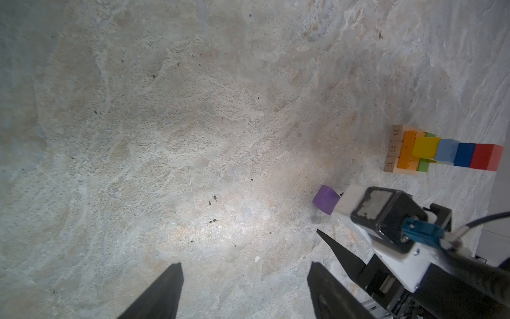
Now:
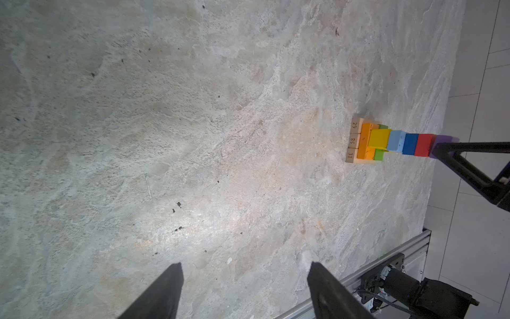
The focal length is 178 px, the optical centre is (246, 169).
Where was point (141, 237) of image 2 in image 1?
[180, 224]
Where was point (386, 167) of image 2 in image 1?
[431, 180]
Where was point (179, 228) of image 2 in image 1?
[213, 220]
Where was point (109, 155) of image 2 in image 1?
[160, 147]
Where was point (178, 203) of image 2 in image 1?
[214, 197]
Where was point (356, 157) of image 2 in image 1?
[396, 166]
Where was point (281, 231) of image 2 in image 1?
[310, 237]
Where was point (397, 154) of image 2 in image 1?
[445, 167]
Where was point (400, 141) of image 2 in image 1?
[451, 150]
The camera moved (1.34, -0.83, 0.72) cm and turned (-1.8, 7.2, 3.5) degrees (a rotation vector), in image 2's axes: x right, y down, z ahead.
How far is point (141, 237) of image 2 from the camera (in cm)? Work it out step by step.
Same point in image 1: (180, 224)
Lens distortion: small, but non-square pixels can throw off triangulation
Depth ≈ 18.4 cm
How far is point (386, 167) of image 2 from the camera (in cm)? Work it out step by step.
Same point in image 1: (431, 180)
Lens distortion: small
Without the rotation = (431, 180) rotated by (1.8, -7.2, -3.5) degrees = (390, 164)
Shift in x = 390 - 386 = 4 px, too small to triangulate
Depth ≈ 40.9 cm
